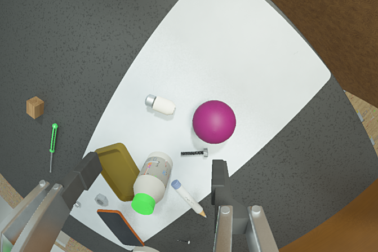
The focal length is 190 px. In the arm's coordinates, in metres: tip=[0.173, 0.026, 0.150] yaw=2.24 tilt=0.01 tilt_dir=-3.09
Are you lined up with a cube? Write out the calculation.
Cube: pixel (35, 107)
Spot straight below the gripper: (182, 100)
Offset right in the image ≈ -0.281 m
Offset up in the image ≈ 0.001 m
Image right, in the arm's axes = (cos(yaw), sin(yaw)) = (cos(2.24), sin(2.24)) = (-0.620, 0.784)
Image up, in the arm's axes = (-sin(yaw), cos(yaw)) = (-0.784, -0.620)
Move = offset right · image right + offset up · image up = -0.281 · (-0.620, 0.784) + 0.001 · (-0.784, -0.620) = (0.173, -0.221) m
Goal = tip + move = (0.173, 0.026) + (0.173, -0.221) = (0.346, -0.195) m
Length of the move = √(0.173² + (-0.221)²) = 0.281 m
Lined up (within 0.02 m)? 0.281 ≥ 0.02, so no
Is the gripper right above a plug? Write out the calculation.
Plug: pixel (160, 104)
Spot straight below the gripper: (182, 100)
Offset right in the image ≈ -0.027 m
Offset up in the image ≈ 0.000 m
Image right, in the arm's axes = (cos(yaw), sin(yaw)) = (cos(2.24), sin(2.24)) = (-0.620, 0.784)
Image up, in the arm's axes = (-sin(yaw), cos(yaw)) = (-0.784, -0.620)
Move = offset right · image right + offset up · image up = -0.027 · (-0.620, 0.784) + 0.000 · (-0.784, -0.620) = (0.017, -0.021) m
Goal = tip + move = (0.173, 0.026) + (0.017, -0.021) = (0.190, 0.005) m
Length of the move = √(0.017² + (-0.021)²) = 0.027 m
Lined up (within 0.02 m)? 0.027 ≥ 0.02, so no
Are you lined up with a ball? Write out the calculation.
Ball: pixel (214, 122)
Spot straight below the gripper: (182, 100)
Offset right in the image ≈ 0.045 m
Offset up in the image ≈ -0.009 m
Image right, in the arm's axes = (cos(yaw), sin(yaw)) = (cos(2.24), sin(2.24)) = (-0.620, 0.784)
Image up, in the arm's axes = (-sin(yaw), cos(yaw)) = (-0.784, -0.620)
Move = offset right · image right + offset up · image up = 0.045 · (-0.620, 0.784) + (-0.009) · (-0.784, -0.620) = (-0.021, 0.041) m
Goal = tip + move = (0.173, 0.026) + (-0.021, 0.041) = (0.152, 0.067) m
Length of the move = √((-0.021)² + 0.041²) = 0.046 m
Lined up (within 0.02 m)? 0.046 ≥ 0.02, so no
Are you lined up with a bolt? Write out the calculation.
Bolt: pixel (196, 153)
Spot straight below the gripper: (182, 100)
Offset right in the image ≈ 0.018 m
Offset up in the image ≈ -0.082 m
Image right, in the arm's axes = (cos(yaw), sin(yaw)) = (cos(2.24), sin(2.24)) = (-0.620, 0.784)
Image up, in the arm's axes = (-sin(yaw), cos(yaw)) = (-0.784, -0.620)
Move = offset right · image right + offset up · image up = 0.018 · (-0.620, 0.784) + (-0.082) · (-0.784, -0.620) = (0.053, 0.065) m
Goal = tip + move = (0.173, 0.026) + (0.053, 0.065) = (0.226, 0.091) m
Length of the move = √(0.053² + 0.065²) = 0.084 m
Lined up (within 0.02 m)? 0.084 ≥ 0.02, so no
